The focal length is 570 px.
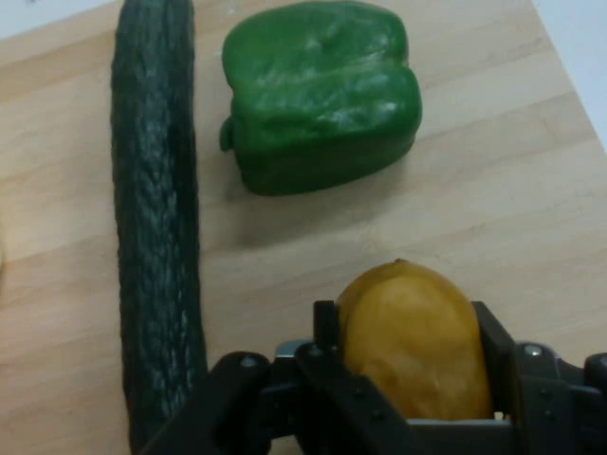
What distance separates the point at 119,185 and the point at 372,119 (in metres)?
0.116

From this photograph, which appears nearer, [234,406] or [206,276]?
[234,406]

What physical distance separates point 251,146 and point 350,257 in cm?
7.0

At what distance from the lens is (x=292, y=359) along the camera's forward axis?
0.140m

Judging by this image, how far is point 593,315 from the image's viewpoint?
23.1cm

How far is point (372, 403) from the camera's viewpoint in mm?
106

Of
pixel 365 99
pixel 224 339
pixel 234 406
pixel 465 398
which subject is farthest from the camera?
pixel 224 339

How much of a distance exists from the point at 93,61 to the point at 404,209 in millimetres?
191

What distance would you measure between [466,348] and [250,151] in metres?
0.114

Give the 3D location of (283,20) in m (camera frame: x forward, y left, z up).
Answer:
(0.229, 0.008, 0.082)

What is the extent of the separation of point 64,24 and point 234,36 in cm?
15.2

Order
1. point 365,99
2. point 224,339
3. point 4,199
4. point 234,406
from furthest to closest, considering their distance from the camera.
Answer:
1. point 4,199
2. point 224,339
3. point 365,99
4. point 234,406

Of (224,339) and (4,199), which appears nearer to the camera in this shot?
(224,339)

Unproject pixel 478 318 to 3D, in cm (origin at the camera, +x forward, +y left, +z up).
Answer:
(16.4, -5.0, -2.6)

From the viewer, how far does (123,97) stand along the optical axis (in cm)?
26.4

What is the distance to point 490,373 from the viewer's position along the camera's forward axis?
0.490 feet

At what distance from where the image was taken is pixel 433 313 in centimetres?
15.4

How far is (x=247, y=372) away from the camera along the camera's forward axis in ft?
0.416

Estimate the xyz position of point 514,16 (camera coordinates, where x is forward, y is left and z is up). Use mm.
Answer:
(278, -101, 101)

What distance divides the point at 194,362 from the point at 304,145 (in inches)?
3.89

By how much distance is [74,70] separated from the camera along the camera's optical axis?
318mm

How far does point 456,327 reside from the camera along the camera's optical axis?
153 mm

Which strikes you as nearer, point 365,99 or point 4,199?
point 365,99
